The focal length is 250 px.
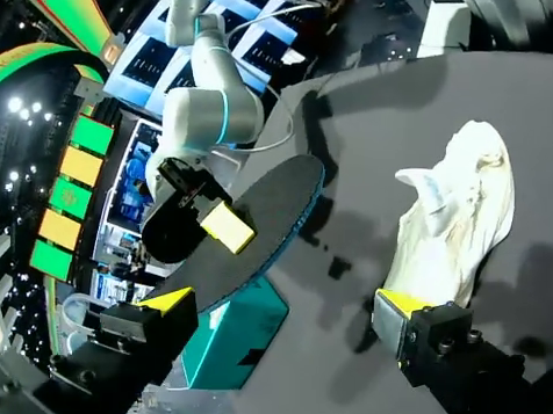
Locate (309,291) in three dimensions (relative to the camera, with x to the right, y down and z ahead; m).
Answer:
(0.063, 0.166, 0.458)

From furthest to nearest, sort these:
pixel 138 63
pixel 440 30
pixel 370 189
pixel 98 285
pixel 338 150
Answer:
pixel 98 285, pixel 138 63, pixel 440 30, pixel 338 150, pixel 370 189

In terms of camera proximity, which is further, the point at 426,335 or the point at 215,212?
the point at 215,212

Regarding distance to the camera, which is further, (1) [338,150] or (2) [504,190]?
(1) [338,150]

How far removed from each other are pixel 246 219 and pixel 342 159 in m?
0.371

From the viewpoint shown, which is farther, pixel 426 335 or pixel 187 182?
pixel 187 182

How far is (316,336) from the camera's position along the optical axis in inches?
15.69

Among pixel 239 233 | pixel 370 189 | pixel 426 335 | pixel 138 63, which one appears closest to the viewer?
pixel 426 335

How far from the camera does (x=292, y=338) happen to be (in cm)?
44.5

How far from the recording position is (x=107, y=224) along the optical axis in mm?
5130

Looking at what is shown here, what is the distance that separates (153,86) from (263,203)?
2176mm

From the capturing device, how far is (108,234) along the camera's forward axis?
5087mm

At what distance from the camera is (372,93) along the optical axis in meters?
0.491

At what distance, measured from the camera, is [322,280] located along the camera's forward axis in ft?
1.446

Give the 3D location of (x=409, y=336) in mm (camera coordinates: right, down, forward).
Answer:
(47, 47, 70)

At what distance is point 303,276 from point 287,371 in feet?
0.683

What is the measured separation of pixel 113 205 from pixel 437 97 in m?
6.654

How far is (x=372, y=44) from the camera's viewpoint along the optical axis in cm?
183.9

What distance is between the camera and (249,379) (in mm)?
501

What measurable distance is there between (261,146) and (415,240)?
30.13 inches

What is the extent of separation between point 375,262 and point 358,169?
0.625 ft

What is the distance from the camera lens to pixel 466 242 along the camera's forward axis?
18.1 cm

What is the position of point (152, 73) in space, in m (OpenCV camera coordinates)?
(-1.107, -1.155, 1.726)
